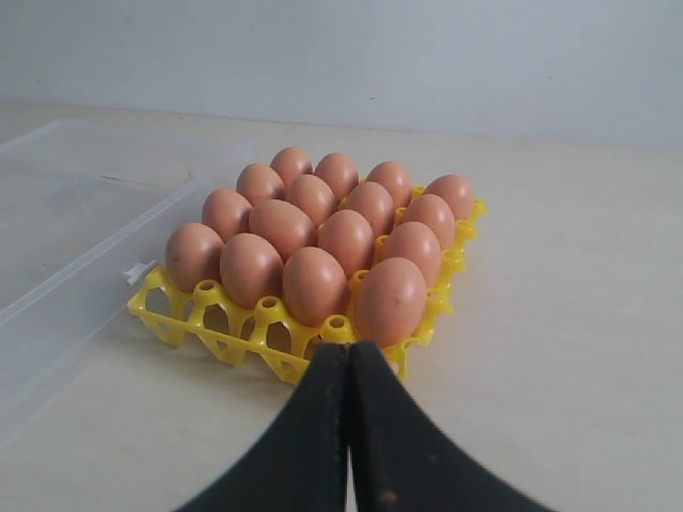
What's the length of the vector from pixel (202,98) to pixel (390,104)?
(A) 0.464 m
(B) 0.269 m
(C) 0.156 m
(B) 0.269 m
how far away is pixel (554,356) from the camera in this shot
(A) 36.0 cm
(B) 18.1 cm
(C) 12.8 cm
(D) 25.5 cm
(A) 36.0 cm
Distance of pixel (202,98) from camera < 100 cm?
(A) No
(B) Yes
(B) Yes
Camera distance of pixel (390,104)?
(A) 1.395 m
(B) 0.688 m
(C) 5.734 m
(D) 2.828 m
(B) 0.688 m
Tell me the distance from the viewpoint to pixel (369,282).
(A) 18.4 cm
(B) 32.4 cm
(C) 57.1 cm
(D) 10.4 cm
(B) 32.4 cm
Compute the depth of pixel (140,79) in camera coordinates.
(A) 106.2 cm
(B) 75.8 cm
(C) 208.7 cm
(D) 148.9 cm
(B) 75.8 cm
